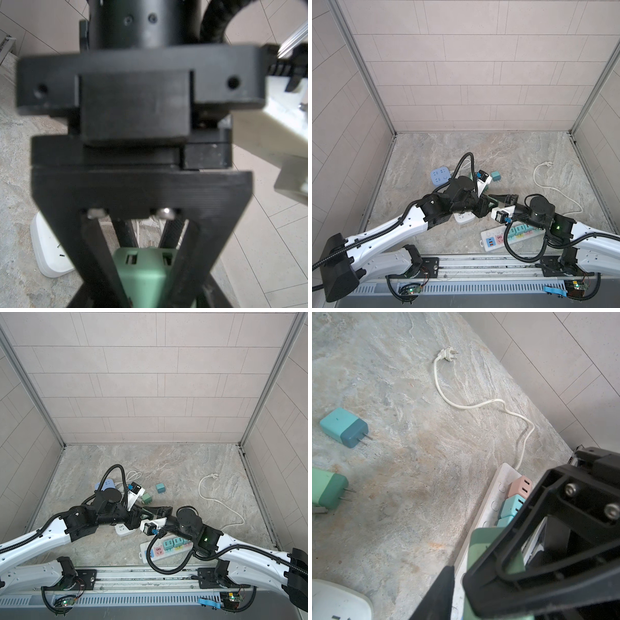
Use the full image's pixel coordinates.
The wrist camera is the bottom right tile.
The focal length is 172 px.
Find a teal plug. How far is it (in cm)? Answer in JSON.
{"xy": [343, 427], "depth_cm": 25.8}
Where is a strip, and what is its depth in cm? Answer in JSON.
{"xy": [499, 485], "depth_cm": 35.2}
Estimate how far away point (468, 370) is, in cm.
48.6
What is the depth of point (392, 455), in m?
0.303
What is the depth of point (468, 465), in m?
0.371
